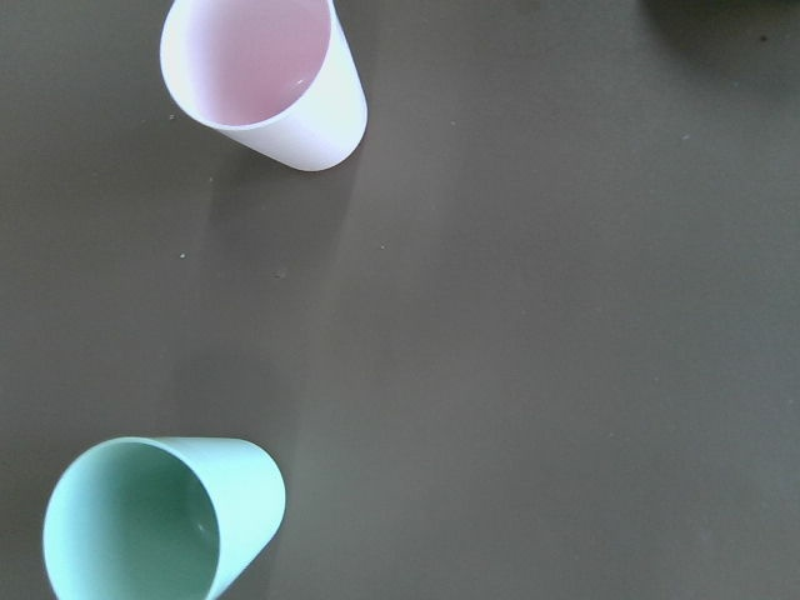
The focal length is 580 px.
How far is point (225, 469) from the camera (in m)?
0.244
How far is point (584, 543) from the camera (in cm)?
25.8
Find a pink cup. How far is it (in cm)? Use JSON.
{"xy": [269, 83], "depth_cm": 30.0}
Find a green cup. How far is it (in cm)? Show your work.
Pixel: (156, 519)
Edge pixels: (44, 518), (283, 518)
Apparent size = 283 - 44 = 239 px
True size ~ 10.3 cm
Distance from the camera = focal length * true size / apparent size = 580 * 10.3 / 239 = 25.0 cm
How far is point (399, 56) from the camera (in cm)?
30.6
